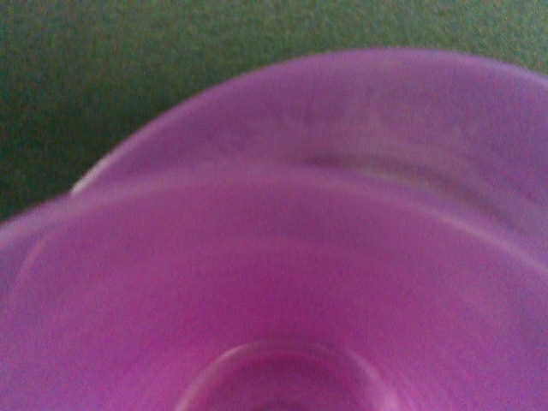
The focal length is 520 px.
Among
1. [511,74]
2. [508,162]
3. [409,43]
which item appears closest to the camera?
[511,74]

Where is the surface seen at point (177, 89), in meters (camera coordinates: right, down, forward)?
(-0.022, -0.027, 0.120)

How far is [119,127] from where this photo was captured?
12.1 cm

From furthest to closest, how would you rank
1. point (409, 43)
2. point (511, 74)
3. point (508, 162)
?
point (409, 43), point (508, 162), point (511, 74)

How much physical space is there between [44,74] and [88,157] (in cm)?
2.2

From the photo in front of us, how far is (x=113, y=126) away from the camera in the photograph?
0.121 meters

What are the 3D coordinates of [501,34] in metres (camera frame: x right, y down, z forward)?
(0.051, -0.039, 0.119)

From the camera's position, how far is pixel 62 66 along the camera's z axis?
12.1 cm

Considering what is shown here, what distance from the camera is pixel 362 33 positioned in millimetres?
120

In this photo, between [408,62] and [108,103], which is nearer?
[408,62]

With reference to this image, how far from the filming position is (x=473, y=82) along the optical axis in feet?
0.253

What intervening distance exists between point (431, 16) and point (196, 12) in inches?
2.10

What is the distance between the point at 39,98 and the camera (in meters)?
0.121

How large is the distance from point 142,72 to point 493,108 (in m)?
0.077

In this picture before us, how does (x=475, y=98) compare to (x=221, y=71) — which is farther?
(x=221, y=71)

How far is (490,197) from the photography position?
0.106m

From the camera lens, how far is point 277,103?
81 mm

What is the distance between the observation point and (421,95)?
0.271 ft

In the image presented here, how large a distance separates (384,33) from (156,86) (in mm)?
54

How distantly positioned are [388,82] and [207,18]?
0.058 metres

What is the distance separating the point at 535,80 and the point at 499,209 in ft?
0.132

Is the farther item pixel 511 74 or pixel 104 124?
pixel 104 124

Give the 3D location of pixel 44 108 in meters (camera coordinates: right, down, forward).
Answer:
(-0.053, -0.023, 0.121)
